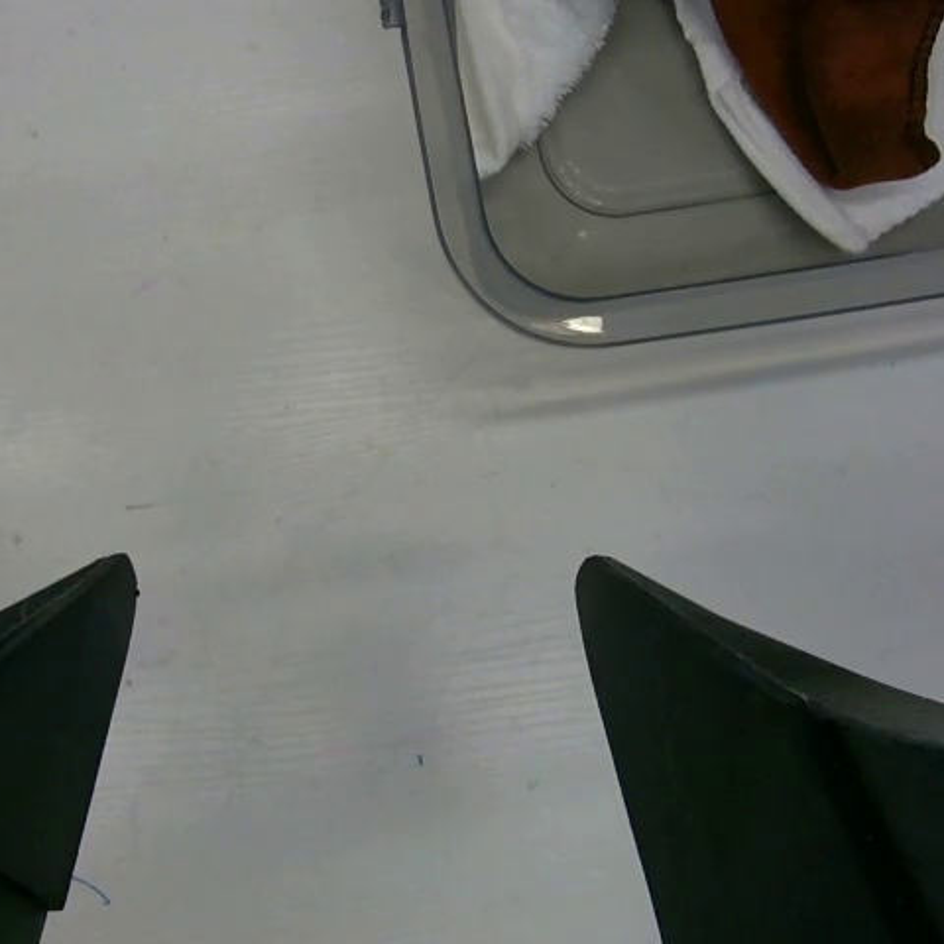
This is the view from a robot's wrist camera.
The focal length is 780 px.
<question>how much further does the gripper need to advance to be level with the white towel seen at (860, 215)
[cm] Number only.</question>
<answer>17.0</answer>
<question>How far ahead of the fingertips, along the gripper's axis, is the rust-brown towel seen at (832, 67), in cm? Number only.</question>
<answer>18.4</answer>
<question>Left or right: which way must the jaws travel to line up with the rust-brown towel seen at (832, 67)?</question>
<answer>right</answer>
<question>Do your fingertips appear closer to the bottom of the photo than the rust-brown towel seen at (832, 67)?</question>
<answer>yes</answer>
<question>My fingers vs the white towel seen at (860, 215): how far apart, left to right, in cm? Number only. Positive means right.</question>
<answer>18.1</answer>
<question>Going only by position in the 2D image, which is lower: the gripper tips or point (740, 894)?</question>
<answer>point (740, 894)</answer>
